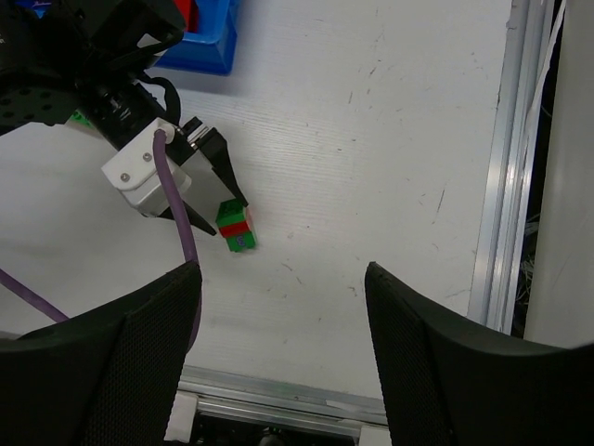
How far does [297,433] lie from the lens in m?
0.440

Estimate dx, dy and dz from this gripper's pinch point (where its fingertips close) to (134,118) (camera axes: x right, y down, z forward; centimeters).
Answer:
(-12.8, -10.7, 14.7)

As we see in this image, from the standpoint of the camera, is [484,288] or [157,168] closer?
[157,168]

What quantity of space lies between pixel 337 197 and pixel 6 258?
43.1cm

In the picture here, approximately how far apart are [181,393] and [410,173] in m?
0.398

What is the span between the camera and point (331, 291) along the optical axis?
0.455m

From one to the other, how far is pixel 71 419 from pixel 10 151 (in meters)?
0.535

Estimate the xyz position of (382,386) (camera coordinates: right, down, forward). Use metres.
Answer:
(0.028, 0.051, 0.117)

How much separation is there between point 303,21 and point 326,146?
16.8 cm

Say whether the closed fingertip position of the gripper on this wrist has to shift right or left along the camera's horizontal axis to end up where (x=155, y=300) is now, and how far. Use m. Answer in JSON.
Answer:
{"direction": "left", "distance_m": 0.034}

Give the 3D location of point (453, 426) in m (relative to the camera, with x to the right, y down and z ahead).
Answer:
(0.030, 0.038, 0.069)

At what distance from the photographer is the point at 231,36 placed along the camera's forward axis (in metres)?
0.445

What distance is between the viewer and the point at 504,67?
46.6 cm

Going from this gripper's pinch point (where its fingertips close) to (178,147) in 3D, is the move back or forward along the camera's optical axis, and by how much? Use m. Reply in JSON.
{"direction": "forward", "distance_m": 0.110}

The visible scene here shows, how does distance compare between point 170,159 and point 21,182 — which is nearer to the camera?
point 170,159

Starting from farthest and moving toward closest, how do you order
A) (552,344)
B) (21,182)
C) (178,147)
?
(21,182) > (552,344) > (178,147)

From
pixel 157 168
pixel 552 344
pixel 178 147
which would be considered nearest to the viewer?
pixel 157 168

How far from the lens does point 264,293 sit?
455 millimetres

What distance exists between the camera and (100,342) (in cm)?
7.4

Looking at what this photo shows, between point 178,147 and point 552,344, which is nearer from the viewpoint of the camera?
point 178,147

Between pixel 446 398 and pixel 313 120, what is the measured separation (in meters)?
0.431

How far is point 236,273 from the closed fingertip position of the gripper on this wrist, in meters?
0.318

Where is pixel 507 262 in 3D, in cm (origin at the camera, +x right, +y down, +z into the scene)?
(27.2, 4.4, 46.7)

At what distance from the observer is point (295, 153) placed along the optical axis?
463 mm

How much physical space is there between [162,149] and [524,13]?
50.9cm

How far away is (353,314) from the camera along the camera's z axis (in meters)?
0.453

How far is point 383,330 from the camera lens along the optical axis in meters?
0.116
